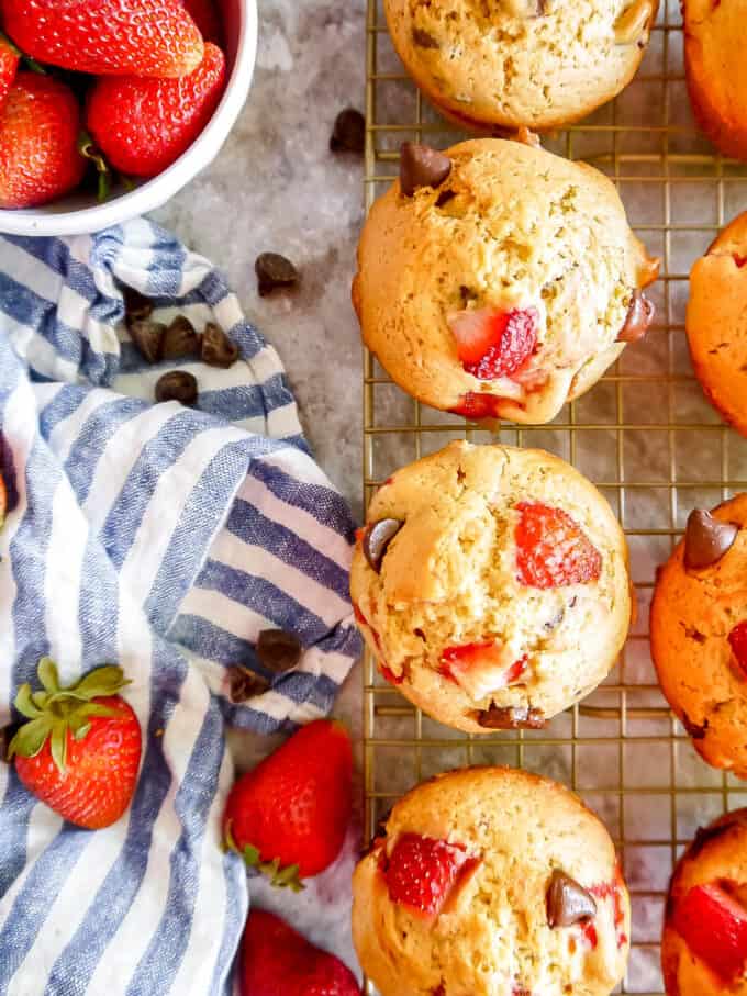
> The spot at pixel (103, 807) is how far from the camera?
~42.2 centimeters
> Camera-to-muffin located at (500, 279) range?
~36.6 centimeters
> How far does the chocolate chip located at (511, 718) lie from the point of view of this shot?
~37.1 centimeters
